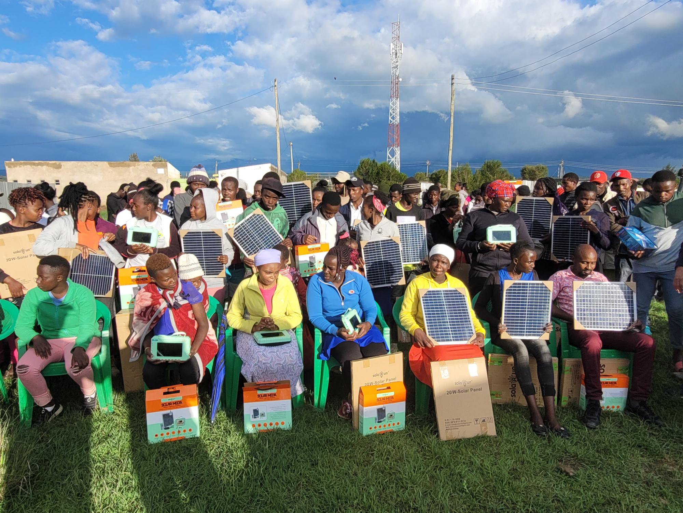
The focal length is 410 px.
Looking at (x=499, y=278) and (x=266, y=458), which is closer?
(x=266, y=458)

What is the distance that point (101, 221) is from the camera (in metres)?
5.28

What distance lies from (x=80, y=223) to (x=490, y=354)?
496 centimetres

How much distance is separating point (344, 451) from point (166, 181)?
32421 millimetres

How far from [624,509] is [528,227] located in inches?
153

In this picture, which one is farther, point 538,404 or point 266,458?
point 538,404

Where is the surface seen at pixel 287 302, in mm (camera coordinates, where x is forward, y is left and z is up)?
(4273, 558, -473)

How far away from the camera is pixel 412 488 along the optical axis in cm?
308

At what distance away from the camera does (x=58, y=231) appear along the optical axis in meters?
4.85

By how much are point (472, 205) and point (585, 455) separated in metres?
8.48

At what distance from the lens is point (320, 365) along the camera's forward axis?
4203 millimetres

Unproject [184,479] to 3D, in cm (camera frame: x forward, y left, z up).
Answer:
(316, 119, -170)

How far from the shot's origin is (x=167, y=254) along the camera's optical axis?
5.00 meters

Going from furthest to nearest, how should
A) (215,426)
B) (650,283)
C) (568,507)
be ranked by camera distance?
(650,283), (215,426), (568,507)

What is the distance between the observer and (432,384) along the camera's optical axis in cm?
373

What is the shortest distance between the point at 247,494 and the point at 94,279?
314 cm

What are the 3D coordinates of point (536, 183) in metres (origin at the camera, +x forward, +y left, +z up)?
(8.35, -3.92, 1.46)

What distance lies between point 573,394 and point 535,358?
23.4 inches

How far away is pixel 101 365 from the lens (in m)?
4.14

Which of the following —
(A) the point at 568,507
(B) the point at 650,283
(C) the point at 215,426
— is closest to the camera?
(A) the point at 568,507

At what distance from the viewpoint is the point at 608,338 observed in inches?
164

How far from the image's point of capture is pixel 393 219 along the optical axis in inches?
264

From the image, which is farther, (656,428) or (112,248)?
(112,248)
